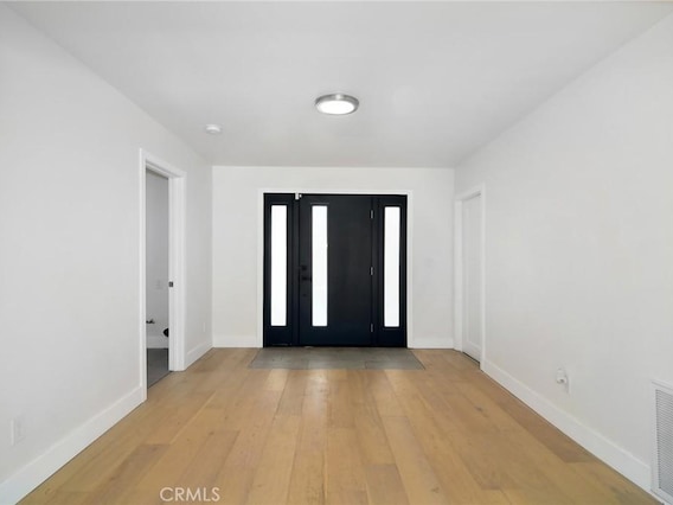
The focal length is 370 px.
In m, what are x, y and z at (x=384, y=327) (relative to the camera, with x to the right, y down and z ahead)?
(0.66, 1.03, 5.08)

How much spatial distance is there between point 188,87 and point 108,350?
76.8 inches

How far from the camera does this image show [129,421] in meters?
2.76

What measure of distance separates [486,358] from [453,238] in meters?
1.68

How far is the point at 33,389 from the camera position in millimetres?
1976

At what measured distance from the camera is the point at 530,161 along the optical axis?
308 cm

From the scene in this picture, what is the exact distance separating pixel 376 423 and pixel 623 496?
4.72 feet

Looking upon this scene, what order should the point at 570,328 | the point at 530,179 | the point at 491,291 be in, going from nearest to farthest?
1. the point at 570,328
2. the point at 530,179
3. the point at 491,291

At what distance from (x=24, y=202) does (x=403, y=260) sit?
4.06m

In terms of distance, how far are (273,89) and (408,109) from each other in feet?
3.60

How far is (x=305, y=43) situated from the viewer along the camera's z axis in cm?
205

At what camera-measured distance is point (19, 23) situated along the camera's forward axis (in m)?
1.88

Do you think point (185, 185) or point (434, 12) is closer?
point (434, 12)

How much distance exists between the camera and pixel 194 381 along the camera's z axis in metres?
3.64

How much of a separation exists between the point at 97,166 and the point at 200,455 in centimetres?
201

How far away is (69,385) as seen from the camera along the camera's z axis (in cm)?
225

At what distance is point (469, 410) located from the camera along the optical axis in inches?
116

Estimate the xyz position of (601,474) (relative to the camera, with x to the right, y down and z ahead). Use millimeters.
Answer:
(1493, 1251, 2072)

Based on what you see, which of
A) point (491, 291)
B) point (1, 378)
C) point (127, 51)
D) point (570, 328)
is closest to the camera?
point (1, 378)

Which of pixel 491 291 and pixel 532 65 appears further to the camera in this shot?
pixel 491 291

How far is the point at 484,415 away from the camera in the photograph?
2857mm

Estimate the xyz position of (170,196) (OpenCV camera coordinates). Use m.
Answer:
(-1.77, -0.60, 3.95)

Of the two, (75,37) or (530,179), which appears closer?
(75,37)
